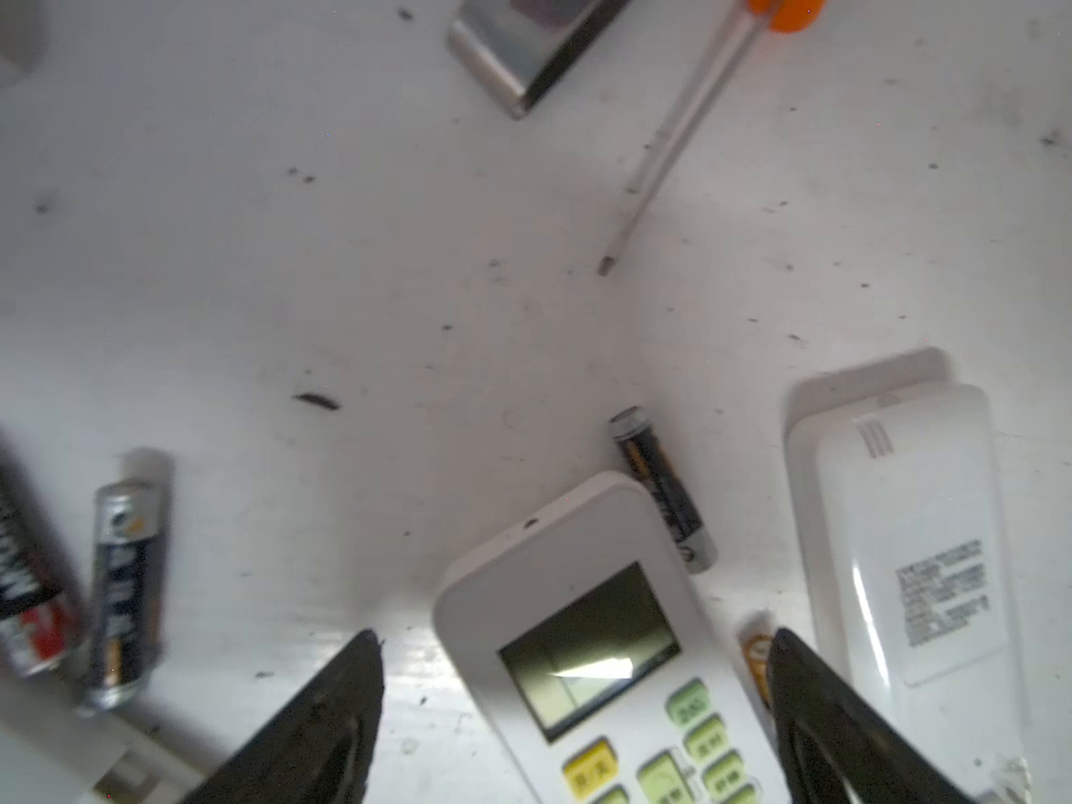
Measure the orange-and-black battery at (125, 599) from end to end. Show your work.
Real size: about 4.4 cm
Edges: (119, 704), (132, 479)
Apparent size = sqrt((132 - 119)^2 + (704 - 479)^2) = 225 px
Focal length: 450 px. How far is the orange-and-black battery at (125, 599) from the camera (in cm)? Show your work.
Distance = focal length * real size / apparent size = 450 * 4.4 / 225 = 8.8 cm
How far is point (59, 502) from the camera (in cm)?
9.5
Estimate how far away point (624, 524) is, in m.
0.101
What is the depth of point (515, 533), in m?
0.103
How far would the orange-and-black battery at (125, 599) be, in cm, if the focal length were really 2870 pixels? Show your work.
Distance = focal length * real size / apparent size = 2870 * 4.4 / 225 = 56.1 cm
